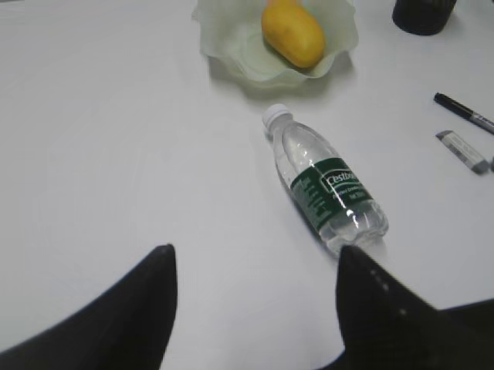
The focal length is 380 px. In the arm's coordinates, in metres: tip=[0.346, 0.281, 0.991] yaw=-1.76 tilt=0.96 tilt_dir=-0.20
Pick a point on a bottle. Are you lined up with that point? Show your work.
Bottle: pixel (327, 185)
Spot straight below the gripper: (242, 367)
Gap right in the picture: about 0.075 m
Gap up in the picture: about 0.144 m
Picture right, in the arm's axes = (cos(yaw), sin(yaw)) = (cos(-1.76), sin(-1.76)) = (-0.188, -0.982)
Picture up, in the arm's axes = (-sin(yaw), cos(yaw)) = (0.982, -0.188)
Move = gap right * picture right + gap up * picture up = 0.075 * (-0.188, -0.982) + 0.144 * (0.982, -0.188) = (0.127, -0.101) m
Goal = tip + move = (0.346, 0.281) + (0.127, -0.101) = (0.473, 0.180) m
Distance to move = sqrt(0.127^2 + (-0.101)^2) = 0.162 m
Lined up (within 0.02 m)? 0.162 >= 0.02, so no
